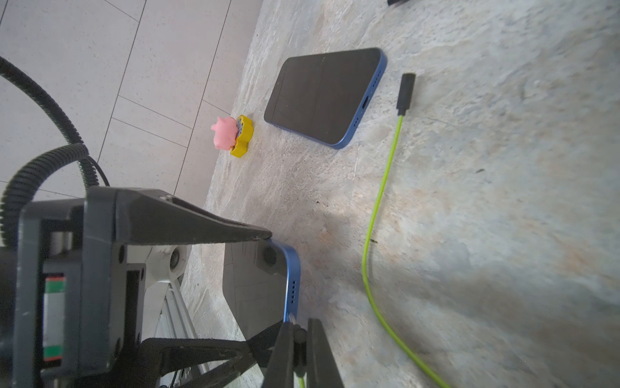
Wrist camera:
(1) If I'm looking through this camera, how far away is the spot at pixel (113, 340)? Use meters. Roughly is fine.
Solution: 0.10 m.
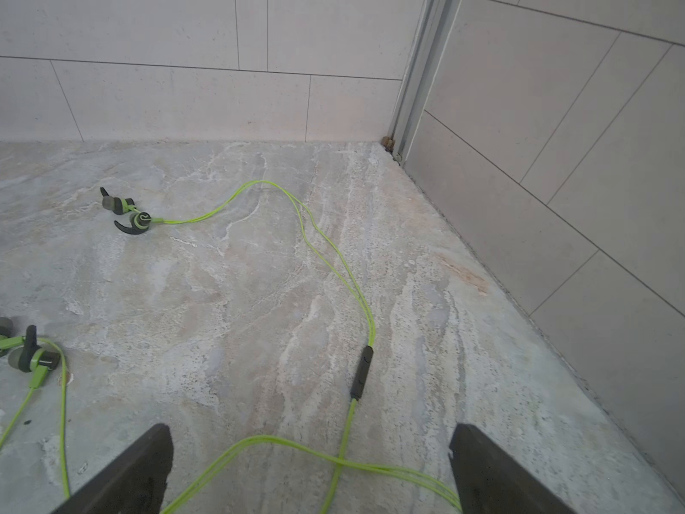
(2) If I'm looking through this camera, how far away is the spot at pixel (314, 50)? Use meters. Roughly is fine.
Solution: 0.39 m.
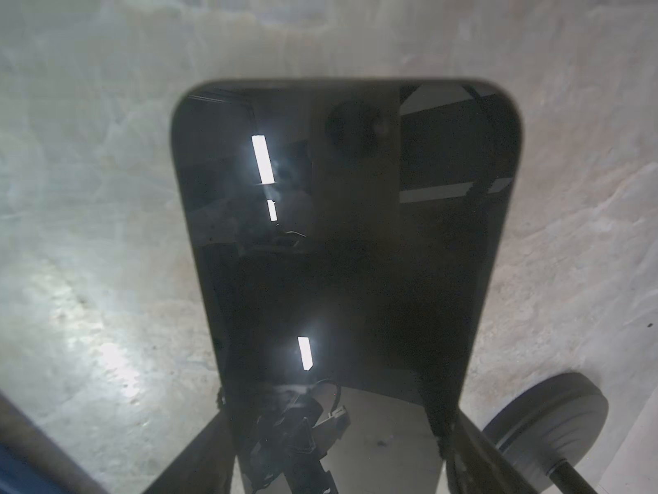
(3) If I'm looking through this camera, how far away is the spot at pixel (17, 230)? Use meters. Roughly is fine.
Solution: 0.07 m.
